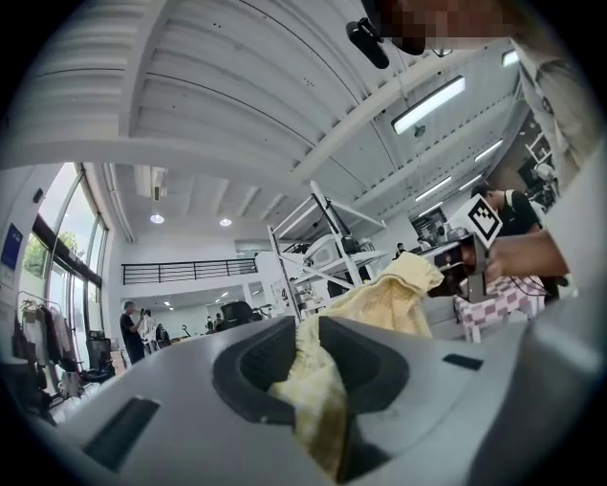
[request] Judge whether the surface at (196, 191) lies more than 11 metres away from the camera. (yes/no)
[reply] no
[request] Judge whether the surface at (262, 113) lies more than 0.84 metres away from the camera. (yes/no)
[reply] yes
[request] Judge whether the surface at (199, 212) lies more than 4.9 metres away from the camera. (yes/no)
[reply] yes
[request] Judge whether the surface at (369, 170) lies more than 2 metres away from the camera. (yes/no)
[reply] yes
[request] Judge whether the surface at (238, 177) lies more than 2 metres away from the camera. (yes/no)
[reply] no
